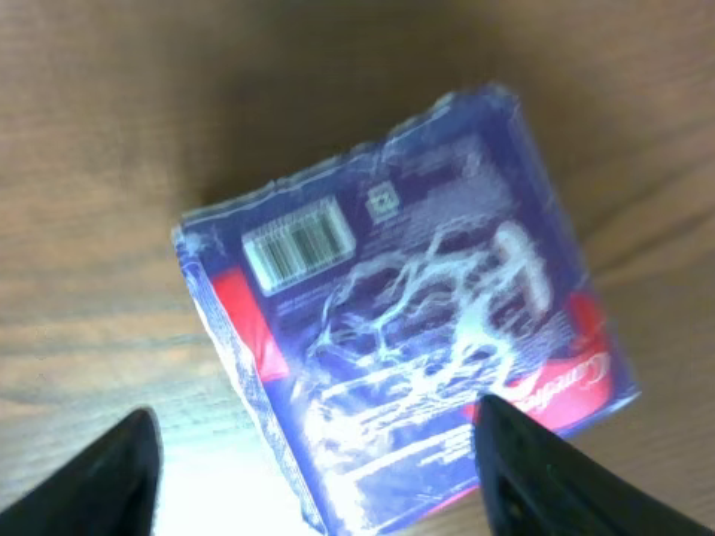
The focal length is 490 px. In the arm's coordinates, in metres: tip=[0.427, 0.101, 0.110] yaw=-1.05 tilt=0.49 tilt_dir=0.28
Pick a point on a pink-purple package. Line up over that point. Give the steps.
Pink-purple package: pixel (386, 274)
Where the gripper would land: (280, 382)
Error right in the image ≈ 0.034 m
Error up in the image ≈ 0.035 m
Image right, in the arm's axes = (cos(yaw), sin(yaw)) = (cos(-1.05), sin(-1.05)) = (0.498, -0.867)
Image up, in the arm's axes = (-sin(yaw), cos(yaw)) = (0.867, 0.498)
Move = error right × image right + error up × image up = 0.034 × (0.498, -0.867) + 0.035 × (0.867, 0.498) = (0.047, -0.012) m
Goal = tip + move = (0.427, 0.101) + (0.047, -0.012) = (0.474, 0.089) m
Length of the move = √(0.047² + (-0.012)²) = 0.049 m
Already lined up (within 0.02 m)? 0.049 ≥ 0.02, so no
